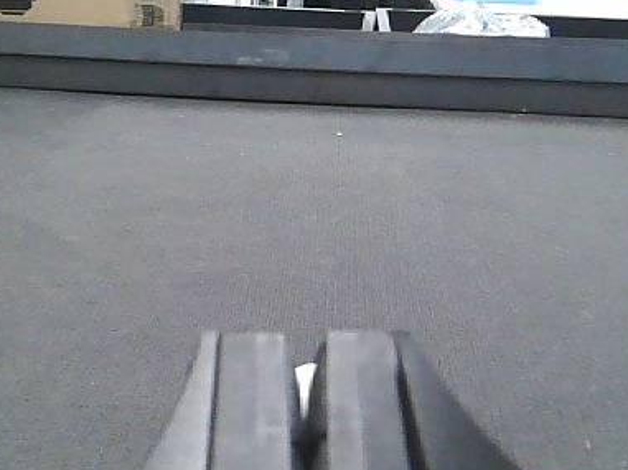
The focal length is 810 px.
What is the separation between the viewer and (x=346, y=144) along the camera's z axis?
2.610 feet

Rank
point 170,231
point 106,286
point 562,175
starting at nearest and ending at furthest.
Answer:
1. point 106,286
2. point 170,231
3. point 562,175

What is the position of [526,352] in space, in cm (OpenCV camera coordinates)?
(11.6, 6.4, 45.7)

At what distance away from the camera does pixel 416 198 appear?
0.667 meters

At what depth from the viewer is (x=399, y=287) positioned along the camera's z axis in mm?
521

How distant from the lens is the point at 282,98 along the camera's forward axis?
3.182 ft

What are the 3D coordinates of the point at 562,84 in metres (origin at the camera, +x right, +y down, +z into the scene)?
(0.294, -0.178, 0.960)

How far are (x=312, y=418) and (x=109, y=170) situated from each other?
25.03 inches

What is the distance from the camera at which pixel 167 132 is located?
81.2cm

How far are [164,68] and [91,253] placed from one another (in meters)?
0.459

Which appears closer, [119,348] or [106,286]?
[119,348]

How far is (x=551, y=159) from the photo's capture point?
772 millimetres

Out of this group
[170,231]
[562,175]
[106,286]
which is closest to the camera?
[106,286]

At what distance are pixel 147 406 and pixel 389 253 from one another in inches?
9.07

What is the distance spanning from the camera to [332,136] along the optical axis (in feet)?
2.678

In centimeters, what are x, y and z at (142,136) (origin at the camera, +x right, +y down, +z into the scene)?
(-16.9, -9.8, 79.8)

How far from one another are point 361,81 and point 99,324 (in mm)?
572

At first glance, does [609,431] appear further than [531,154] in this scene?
No

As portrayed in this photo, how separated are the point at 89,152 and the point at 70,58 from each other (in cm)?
26.4

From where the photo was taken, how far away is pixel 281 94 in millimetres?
968

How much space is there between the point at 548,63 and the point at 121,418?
725mm

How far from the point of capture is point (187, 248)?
0.561 meters

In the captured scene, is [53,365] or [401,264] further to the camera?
[401,264]
